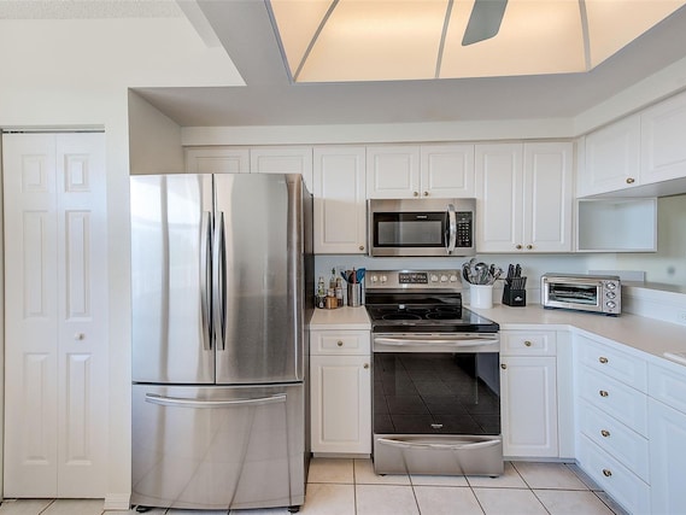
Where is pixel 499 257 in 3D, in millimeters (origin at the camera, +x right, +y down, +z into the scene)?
(1309, -2, 2583)

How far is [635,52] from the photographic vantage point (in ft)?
4.80

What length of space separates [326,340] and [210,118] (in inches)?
68.4

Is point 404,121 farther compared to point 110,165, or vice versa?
point 404,121

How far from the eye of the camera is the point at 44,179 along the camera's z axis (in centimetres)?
179

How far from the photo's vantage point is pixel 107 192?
176cm

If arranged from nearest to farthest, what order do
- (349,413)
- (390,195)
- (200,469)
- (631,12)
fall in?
1. (631,12)
2. (200,469)
3. (349,413)
4. (390,195)

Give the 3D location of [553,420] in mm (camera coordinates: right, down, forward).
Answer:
(1307, 1006, 1916)

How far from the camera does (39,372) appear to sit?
1791mm

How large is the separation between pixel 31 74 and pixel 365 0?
1.89 metres

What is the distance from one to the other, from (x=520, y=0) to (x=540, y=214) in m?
1.38

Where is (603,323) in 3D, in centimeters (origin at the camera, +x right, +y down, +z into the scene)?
(159, 40, 189)

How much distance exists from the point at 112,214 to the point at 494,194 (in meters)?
2.52

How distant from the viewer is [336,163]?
7.71ft

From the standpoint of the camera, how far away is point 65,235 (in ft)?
5.90

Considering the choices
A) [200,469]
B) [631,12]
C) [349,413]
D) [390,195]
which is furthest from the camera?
[390,195]

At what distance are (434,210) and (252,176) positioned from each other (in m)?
1.35

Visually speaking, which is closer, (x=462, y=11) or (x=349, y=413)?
(x=462, y=11)

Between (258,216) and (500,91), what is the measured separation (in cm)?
158

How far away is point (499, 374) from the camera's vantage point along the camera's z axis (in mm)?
1916

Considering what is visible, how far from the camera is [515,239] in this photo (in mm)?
2343

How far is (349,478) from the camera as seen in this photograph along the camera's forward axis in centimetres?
190
